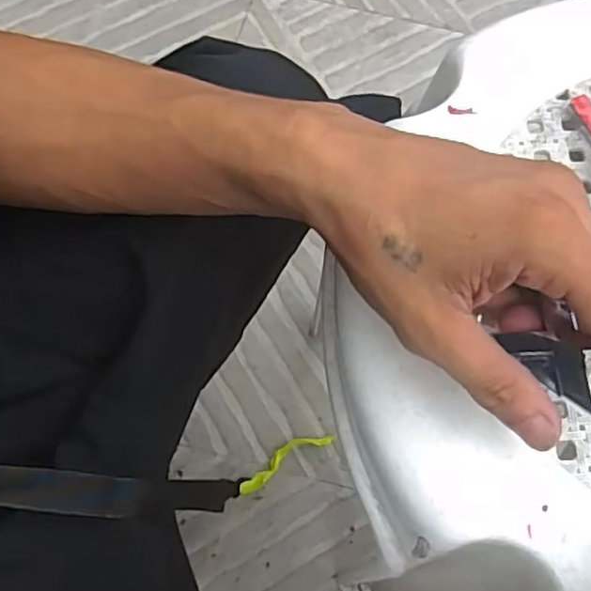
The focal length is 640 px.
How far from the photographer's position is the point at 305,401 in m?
0.684

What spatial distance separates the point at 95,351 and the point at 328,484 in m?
0.370

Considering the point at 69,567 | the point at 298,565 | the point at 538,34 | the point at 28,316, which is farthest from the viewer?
the point at 298,565

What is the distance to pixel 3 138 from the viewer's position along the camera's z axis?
27.9 cm

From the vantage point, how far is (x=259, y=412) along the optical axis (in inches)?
26.95

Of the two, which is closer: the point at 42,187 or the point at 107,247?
the point at 42,187

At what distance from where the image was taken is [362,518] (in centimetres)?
63.7

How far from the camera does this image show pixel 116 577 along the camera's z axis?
39.6 centimetres

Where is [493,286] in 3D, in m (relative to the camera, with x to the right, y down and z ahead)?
(0.065, -0.003, 0.204)

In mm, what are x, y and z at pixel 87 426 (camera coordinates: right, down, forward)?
(-119, 77, 377)

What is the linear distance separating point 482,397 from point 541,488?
2.06 inches

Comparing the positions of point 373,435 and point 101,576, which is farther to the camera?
point 101,576

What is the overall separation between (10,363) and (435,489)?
0.798ft

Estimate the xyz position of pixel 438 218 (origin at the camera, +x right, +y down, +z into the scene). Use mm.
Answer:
(45, -24, 199)

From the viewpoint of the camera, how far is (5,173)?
28.7cm

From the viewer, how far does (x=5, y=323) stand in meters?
0.352

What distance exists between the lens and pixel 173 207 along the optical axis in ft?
0.882

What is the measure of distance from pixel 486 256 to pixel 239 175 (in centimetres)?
9.4

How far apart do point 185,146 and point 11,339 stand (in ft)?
0.573

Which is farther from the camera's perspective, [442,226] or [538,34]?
[538,34]

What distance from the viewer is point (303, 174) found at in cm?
21.8

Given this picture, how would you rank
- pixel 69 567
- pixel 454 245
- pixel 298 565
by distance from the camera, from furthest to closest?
pixel 298 565 > pixel 69 567 > pixel 454 245
